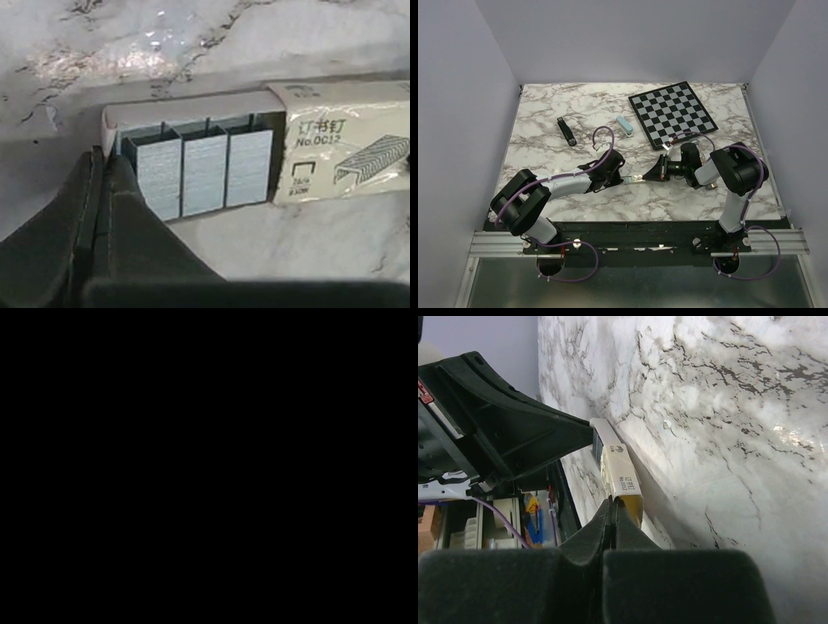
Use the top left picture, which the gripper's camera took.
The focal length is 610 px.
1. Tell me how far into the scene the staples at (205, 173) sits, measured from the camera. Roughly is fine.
155 mm
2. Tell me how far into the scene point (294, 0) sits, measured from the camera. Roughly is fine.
166 mm
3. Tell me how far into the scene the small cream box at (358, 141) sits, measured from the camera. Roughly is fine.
170 mm
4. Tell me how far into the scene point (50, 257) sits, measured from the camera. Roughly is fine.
84 mm
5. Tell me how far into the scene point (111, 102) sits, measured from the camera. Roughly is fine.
150 mm
